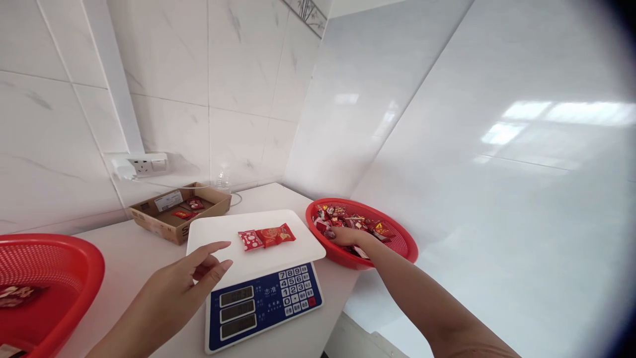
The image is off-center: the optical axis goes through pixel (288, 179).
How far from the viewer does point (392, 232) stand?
53.1 centimetres

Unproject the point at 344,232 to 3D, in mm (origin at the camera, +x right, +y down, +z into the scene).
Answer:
(142, 177, 396)

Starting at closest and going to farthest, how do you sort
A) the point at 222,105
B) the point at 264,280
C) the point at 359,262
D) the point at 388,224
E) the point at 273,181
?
the point at 264,280 < the point at 359,262 < the point at 222,105 < the point at 388,224 < the point at 273,181

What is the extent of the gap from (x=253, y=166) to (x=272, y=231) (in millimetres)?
458

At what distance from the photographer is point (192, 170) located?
1.814 feet

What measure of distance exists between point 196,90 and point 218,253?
0.542m

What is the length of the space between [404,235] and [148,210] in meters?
0.792

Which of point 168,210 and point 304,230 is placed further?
point 168,210

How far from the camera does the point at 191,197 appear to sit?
580mm

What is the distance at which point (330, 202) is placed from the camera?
622mm

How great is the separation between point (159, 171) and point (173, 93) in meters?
0.274

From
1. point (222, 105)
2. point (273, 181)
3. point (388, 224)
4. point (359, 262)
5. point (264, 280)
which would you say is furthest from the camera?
point (273, 181)

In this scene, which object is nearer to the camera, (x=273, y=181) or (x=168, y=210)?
(x=168, y=210)

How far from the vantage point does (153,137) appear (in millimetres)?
423

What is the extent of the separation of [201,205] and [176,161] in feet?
0.703

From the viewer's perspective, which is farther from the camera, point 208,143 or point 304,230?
point 208,143

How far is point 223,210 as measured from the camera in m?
0.530

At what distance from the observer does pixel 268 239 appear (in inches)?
14.88

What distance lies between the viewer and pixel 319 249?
39.0 cm

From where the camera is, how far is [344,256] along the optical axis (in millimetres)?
405

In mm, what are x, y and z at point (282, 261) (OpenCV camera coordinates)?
(-11, 231, 333)

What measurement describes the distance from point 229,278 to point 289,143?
0.756 m

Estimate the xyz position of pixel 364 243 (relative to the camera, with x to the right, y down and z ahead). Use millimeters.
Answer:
(171, 190, 352)
